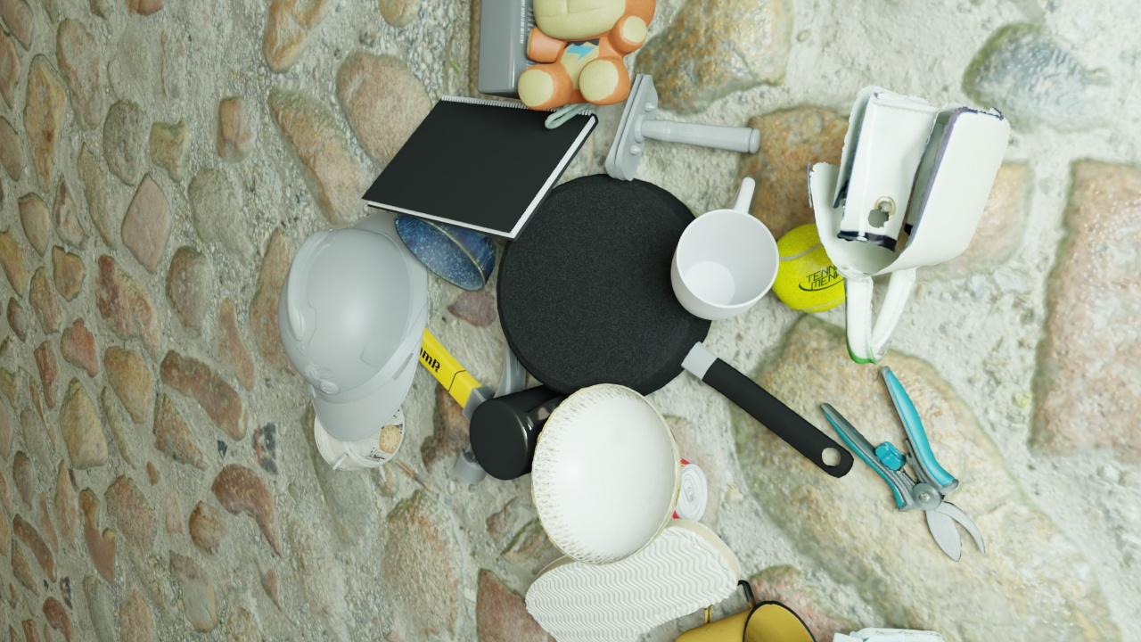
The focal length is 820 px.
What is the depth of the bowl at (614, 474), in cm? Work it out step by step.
Edges: (605, 384), (605, 563)
Actual size across the line of sight ≈ 14.8 cm
Size in the image = 563 - 384 = 179 px
Depth = focal length · actual size / size in the image = 820 · 14.8 / 179 = 67.8 cm
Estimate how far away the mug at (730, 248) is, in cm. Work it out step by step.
Edges: (751, 178), (697, 316)
Actual size across the line of sight ≈ 11.2 cm
Size in the image = √((751 - 697)² + (316 - 178)²) = 148 px
Depth = focal length · actual size / size in the image = 820 · 11.2 / 148 = 62.1 cm
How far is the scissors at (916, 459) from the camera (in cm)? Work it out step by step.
Edges: (885, 386), (982, 540)
Actual size across the line of sight ≈ 13.5 cm
Size in the image = √((982 - 885)² + (540 - 386)²) = 182 px
Depth = focal length · actual size / size in the image = 820 · 13.5 / 182 = 60.8 cm
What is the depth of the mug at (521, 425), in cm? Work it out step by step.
Edges: (540, 385), (496, 478)
Actual size across the line of sight ≈ 9.9 cm
Size in the image = √((540 - 496)² + (478 - 385)²) = 103 px
Depth = focal length · actual size / size in the image = 820 · 9.9 / 103 = 78.8 cm
